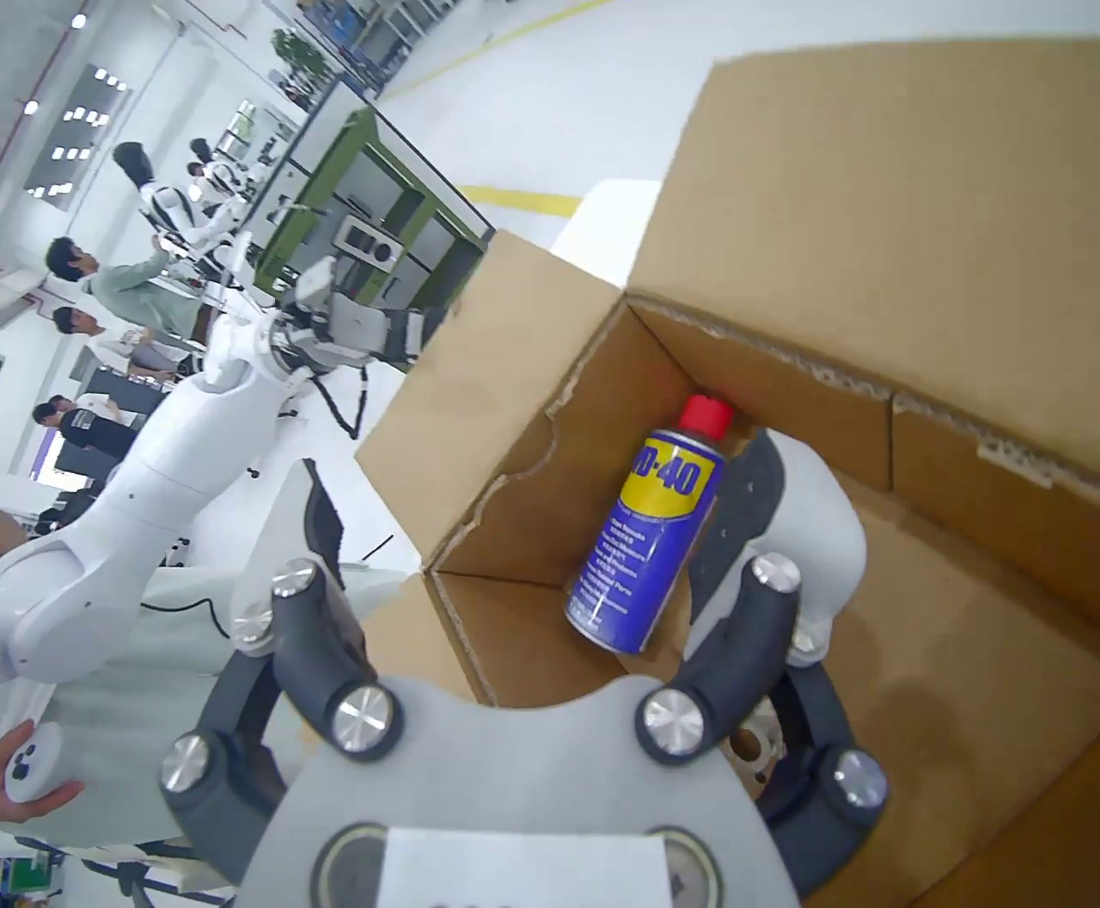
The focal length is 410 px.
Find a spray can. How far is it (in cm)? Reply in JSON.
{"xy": [624, 585], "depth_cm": 27.6}
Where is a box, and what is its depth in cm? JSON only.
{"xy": [869, 256], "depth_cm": 14.3}
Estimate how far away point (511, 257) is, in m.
0.30
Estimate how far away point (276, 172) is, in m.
1.39
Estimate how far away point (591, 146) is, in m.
1.74
